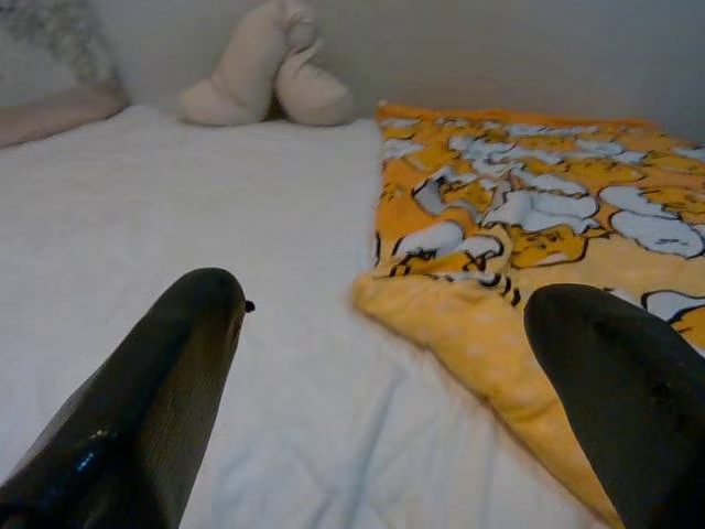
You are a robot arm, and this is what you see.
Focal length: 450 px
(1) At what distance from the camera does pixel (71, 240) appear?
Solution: 0.587 metres
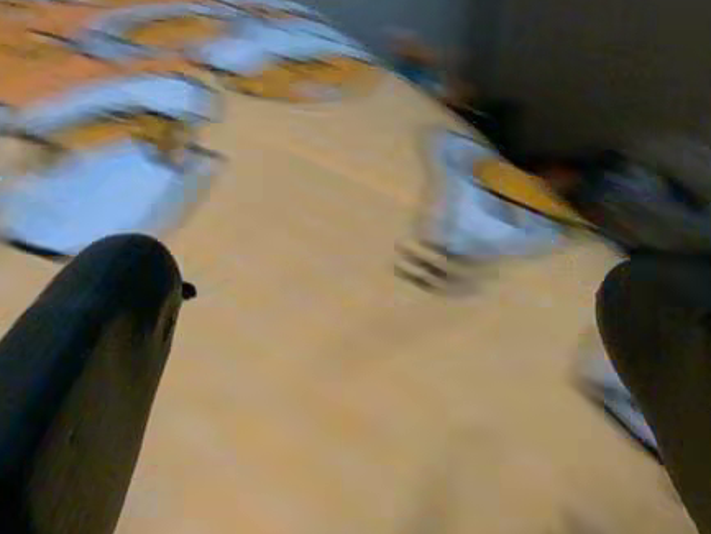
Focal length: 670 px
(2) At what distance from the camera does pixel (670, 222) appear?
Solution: 0.927 metres
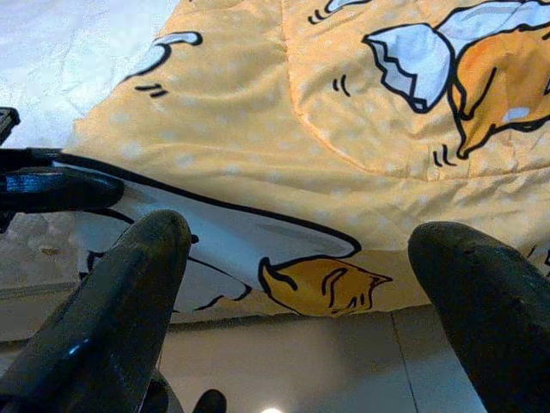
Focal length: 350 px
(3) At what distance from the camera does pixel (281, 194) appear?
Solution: 0.256 metres
